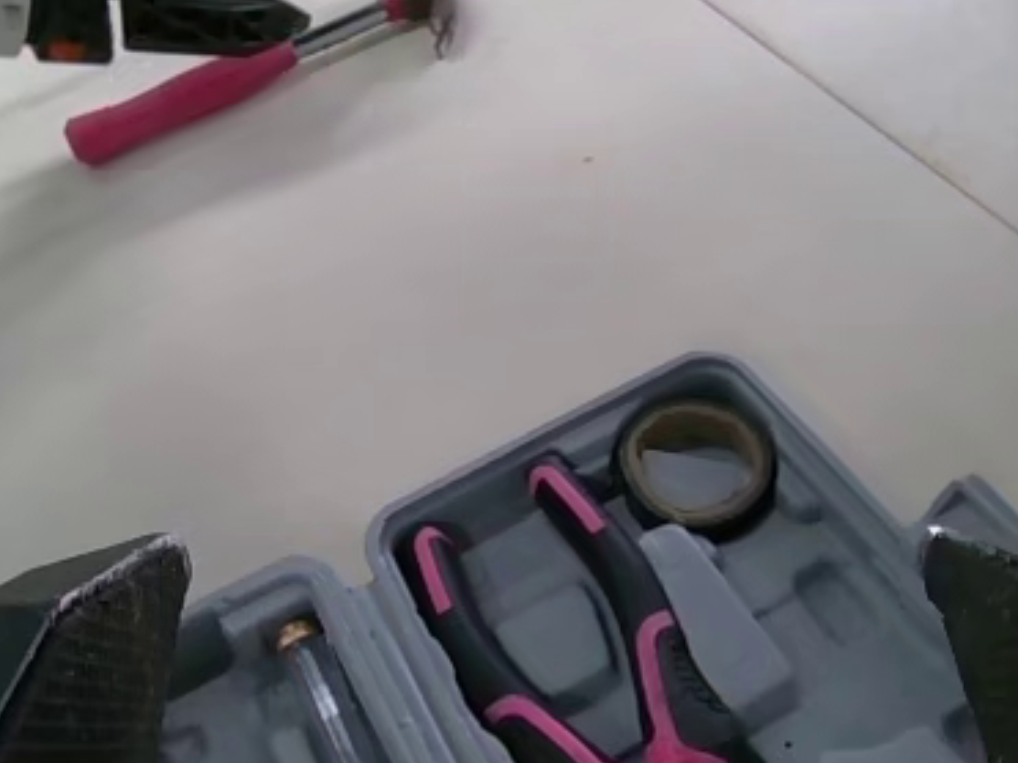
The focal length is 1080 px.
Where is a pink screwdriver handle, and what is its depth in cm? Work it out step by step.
Location: (97, 135)
Edges: (72, 147), (296, 55)
Size in the image = √((296 − 72)² + (147 − 55)²) = 242 px
Real size ≈ 10.1 cm
Distance from the camera = focal length × real size ÷ size in the image = 1080 × 10.1 ÷ 242 = 45.1 cm
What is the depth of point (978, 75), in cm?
38.2
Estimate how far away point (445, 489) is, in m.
0.29
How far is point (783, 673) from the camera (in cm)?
25.3
